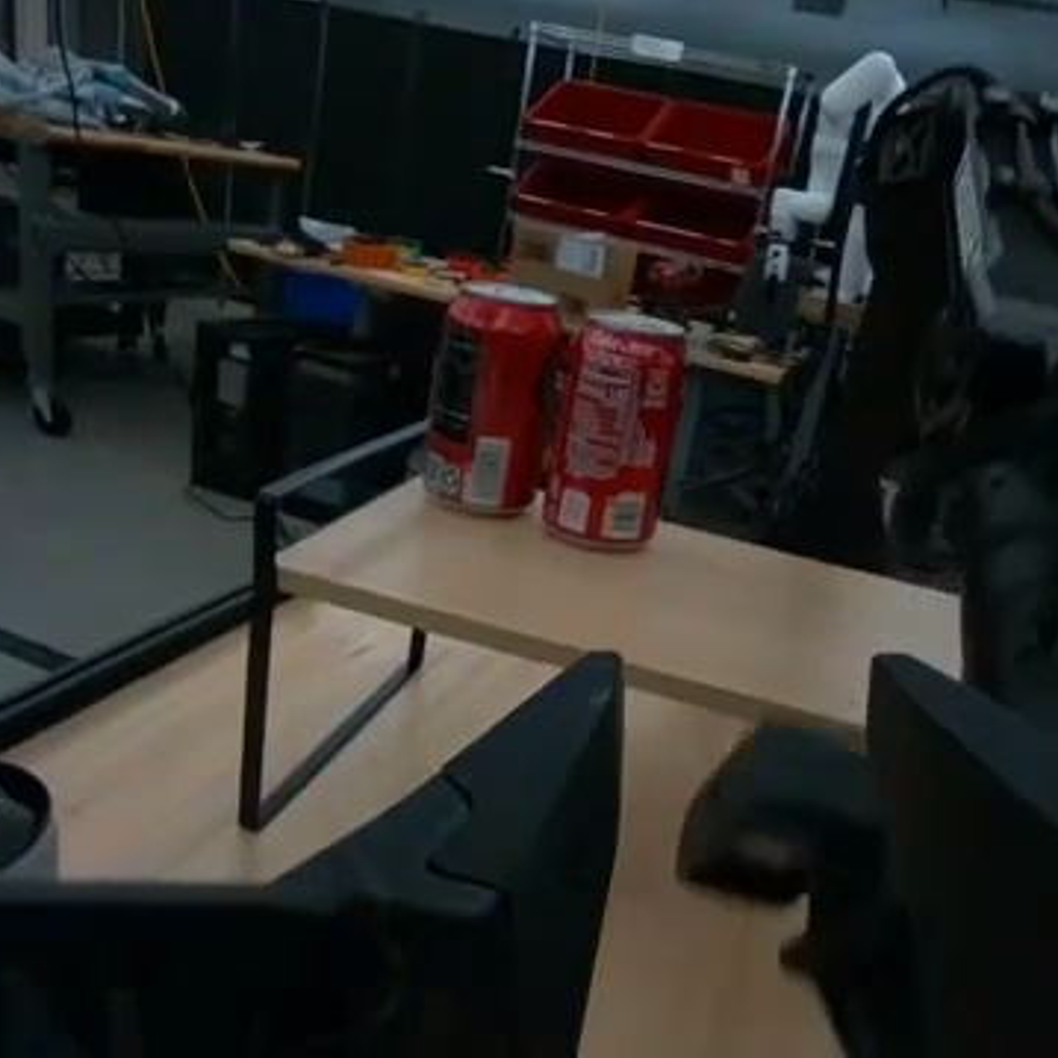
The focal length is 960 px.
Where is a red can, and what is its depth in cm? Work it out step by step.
Pixel: (499, 349)
Opposite edges: (473, 511), (508, 287)
Span in pixels = sqrt((508 - 473)**2 + (511 - 287)**2) = 227 px
Physical span ~ 12.4 cm
Depth = focal length * physical span / span in pixels = 960 * 12.4 / 227 = 52.4 cm
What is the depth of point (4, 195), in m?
3.294
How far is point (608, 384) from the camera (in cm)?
49.1
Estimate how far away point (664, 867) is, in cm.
51.2
